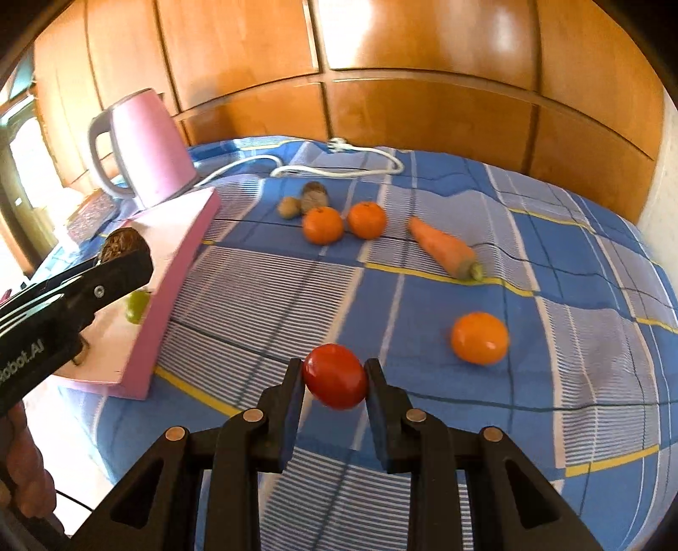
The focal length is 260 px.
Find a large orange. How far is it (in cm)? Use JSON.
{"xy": [321, 224], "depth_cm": 24.1}
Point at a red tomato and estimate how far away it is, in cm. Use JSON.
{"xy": [335, 377], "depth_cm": 9.7}
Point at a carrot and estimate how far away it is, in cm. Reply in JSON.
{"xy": [457, 259], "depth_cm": 19.4}
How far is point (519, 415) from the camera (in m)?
0.120
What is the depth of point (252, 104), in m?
0.413
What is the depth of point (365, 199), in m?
0.296
